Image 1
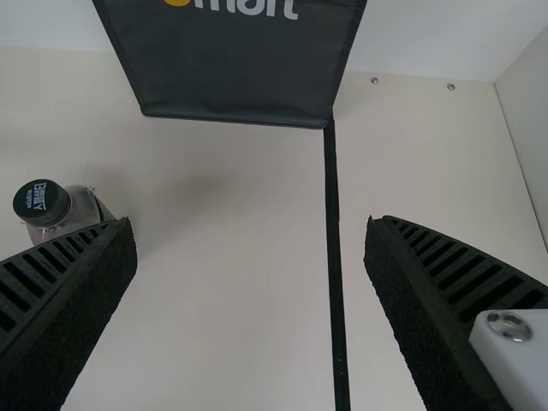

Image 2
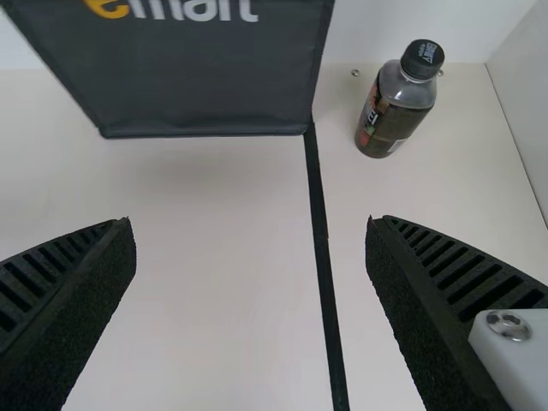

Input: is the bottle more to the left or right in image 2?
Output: right
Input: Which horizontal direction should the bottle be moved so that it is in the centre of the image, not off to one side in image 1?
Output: right
